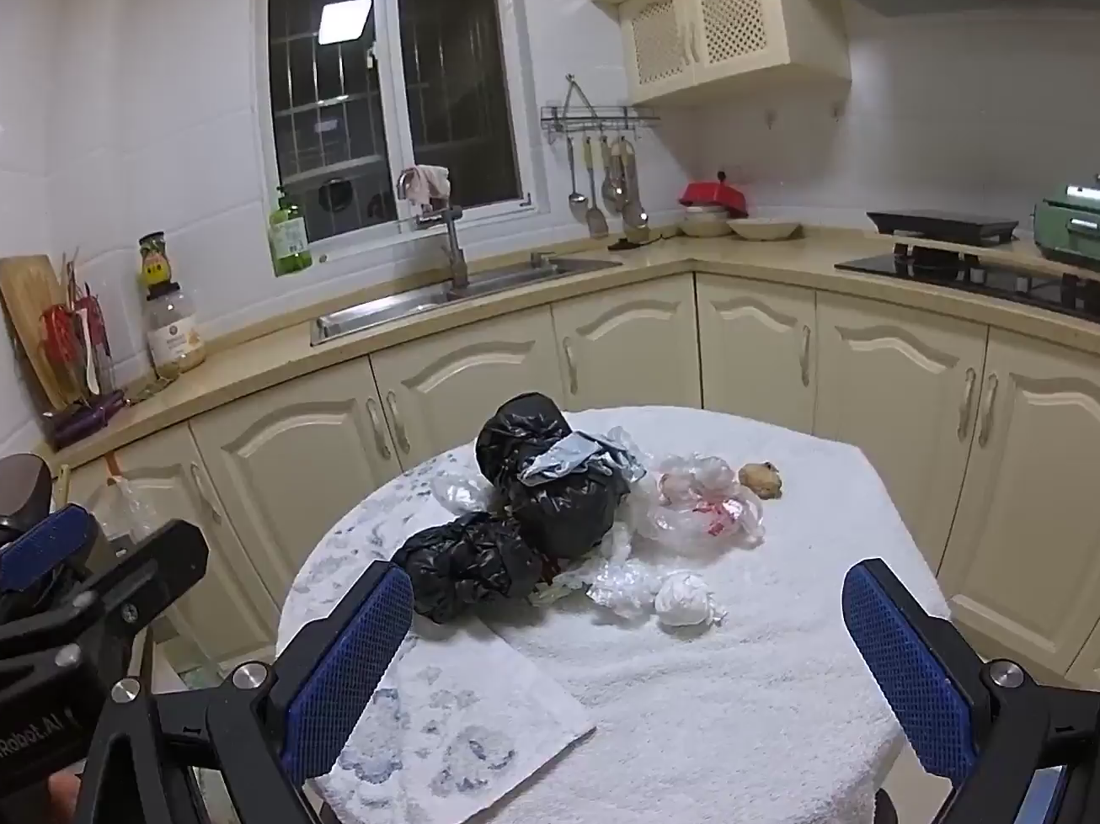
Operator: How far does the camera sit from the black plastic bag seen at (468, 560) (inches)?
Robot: 13.0 inches
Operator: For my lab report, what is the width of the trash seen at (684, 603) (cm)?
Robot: 3.8 centimeters
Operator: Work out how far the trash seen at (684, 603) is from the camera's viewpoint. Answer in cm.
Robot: 31.6 centimeters
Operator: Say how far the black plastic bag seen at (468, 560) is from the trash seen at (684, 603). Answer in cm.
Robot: 14.6 centimeters
